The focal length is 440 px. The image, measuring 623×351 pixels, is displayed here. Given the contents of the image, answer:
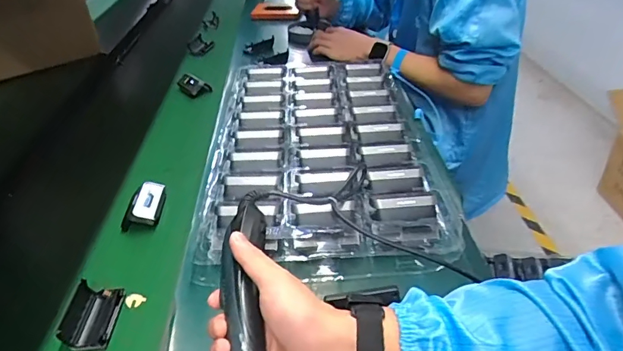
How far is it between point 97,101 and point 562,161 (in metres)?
1.54

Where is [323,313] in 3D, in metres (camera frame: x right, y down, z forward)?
(0.009, 0.111, 0.354)

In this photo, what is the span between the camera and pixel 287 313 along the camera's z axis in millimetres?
347

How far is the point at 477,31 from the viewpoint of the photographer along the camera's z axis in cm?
74.2

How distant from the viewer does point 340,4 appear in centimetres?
106.6

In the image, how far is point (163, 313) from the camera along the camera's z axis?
0.46 m

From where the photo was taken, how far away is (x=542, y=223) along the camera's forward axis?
1547mm

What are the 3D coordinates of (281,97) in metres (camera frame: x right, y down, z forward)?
(-0.051, -0.133, 0.750)

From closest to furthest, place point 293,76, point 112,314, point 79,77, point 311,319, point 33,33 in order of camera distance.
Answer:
point 311,319, point 112,314, point 293,76, point 33,33, point 79,77

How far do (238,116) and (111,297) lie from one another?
0.33 m

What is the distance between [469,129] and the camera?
0.91m

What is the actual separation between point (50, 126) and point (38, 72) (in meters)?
0.17

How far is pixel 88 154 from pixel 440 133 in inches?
41.04

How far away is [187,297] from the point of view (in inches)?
18.46

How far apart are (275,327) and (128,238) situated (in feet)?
0.99

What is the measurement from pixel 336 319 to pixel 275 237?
15.4cm

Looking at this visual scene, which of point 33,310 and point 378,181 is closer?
point 378,181

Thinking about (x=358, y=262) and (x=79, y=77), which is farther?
(x=79, y=77)

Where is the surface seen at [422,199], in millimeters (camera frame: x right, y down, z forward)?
(126, 27, 501)

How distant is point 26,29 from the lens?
1.06 meters

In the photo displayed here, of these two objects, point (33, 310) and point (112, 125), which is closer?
point (33, 310)

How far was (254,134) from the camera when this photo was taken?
25.30 inches

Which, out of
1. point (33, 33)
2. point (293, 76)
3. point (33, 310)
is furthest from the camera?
point (33, 33)
